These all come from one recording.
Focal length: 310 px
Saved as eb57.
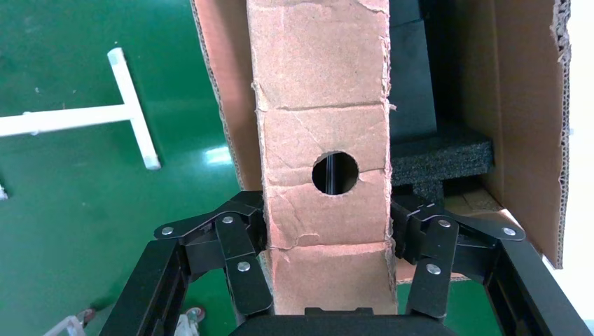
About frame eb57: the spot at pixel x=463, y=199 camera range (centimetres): 45
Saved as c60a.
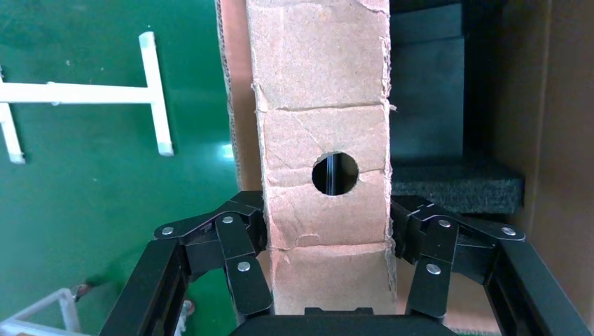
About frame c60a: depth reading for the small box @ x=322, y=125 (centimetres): 12
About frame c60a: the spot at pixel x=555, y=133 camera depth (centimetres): 29
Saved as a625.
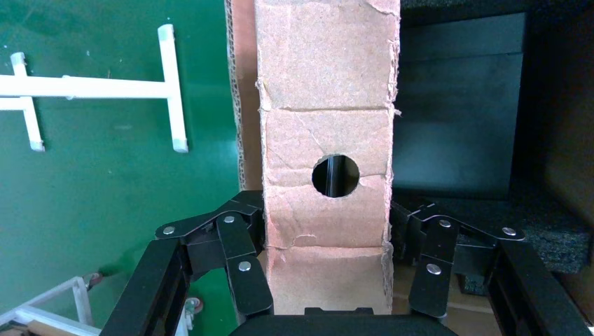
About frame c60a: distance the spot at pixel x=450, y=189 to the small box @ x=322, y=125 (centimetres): 31
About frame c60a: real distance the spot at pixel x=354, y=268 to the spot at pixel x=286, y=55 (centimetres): 9
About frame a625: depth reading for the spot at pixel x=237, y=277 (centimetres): 9
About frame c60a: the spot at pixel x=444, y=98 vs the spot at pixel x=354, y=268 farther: spot at pixel x=444, y=98
